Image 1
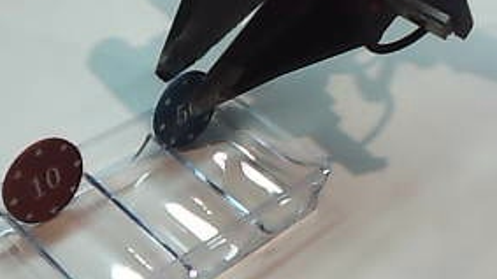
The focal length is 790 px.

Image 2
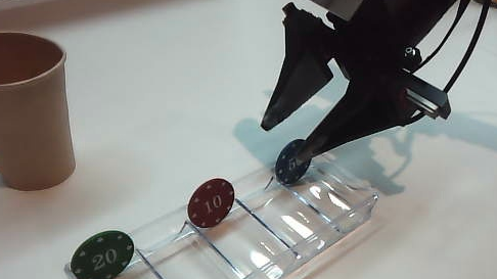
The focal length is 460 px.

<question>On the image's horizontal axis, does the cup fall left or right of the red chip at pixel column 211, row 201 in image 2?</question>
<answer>Left.</answer>
